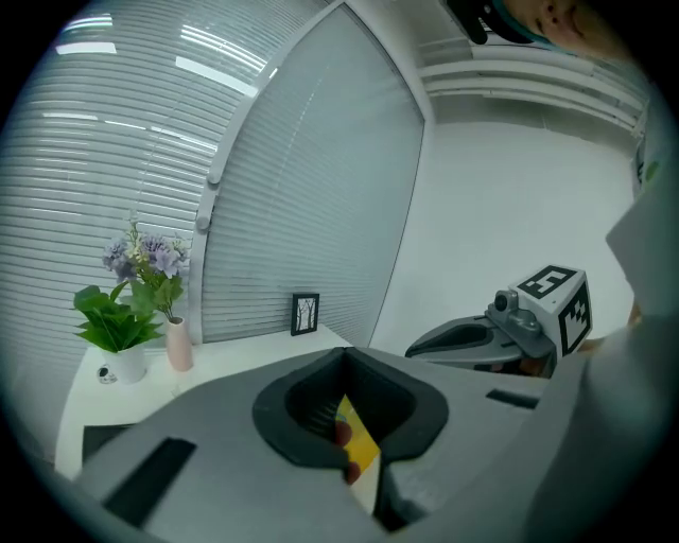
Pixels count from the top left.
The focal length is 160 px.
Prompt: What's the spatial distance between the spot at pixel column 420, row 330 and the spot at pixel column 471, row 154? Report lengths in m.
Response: 1.398

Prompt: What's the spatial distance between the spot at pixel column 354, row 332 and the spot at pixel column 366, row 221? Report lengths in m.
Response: 0.683

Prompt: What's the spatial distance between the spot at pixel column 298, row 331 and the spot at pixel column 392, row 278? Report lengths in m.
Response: 0.813

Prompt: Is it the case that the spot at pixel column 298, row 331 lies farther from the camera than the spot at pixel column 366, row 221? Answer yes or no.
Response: no

